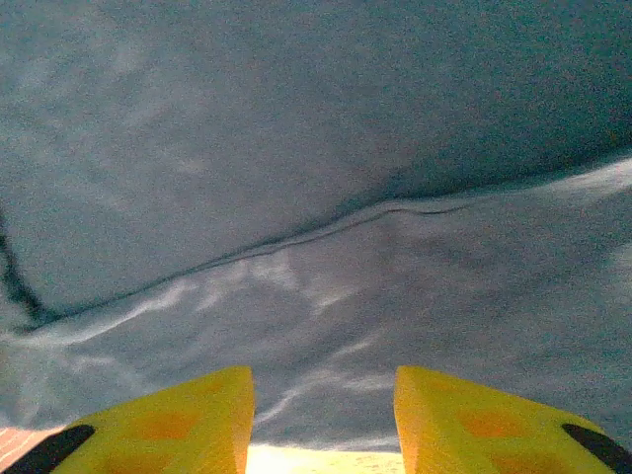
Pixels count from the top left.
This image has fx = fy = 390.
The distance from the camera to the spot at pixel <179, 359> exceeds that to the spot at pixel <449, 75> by 4.6 inches.
